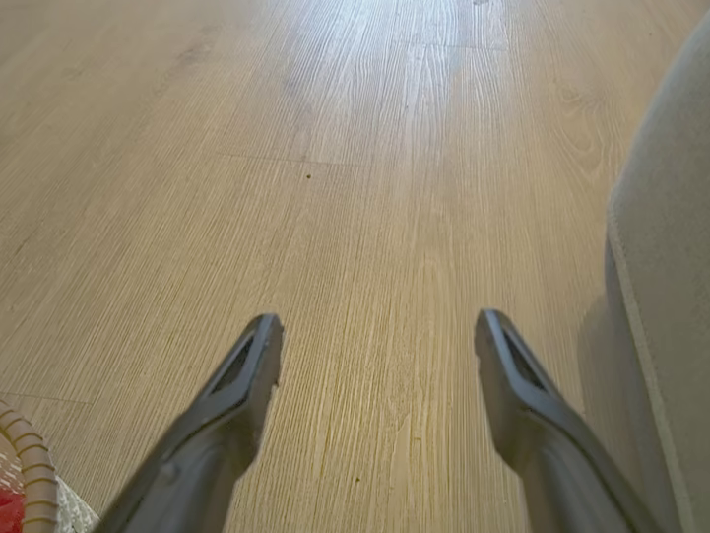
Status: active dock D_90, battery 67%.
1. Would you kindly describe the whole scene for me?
The view looks down over a light brown wood-grain floor, with two dark gripper fingers reaching in from the bottom. A grey, upholstered-looking object stands along the right side, and part of a woven basket with something red inside shows in the bottom left corner. The space between the gripper fingers looks empty.
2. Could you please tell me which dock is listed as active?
The active dock is D_90.
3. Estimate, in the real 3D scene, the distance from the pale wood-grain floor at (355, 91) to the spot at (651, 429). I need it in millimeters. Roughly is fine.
around 543 millimeters
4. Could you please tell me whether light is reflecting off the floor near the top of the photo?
Yes, there is a bright sheen on the floor near the top.
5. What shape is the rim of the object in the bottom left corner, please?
The visible part of the rim is curved, like an arc.
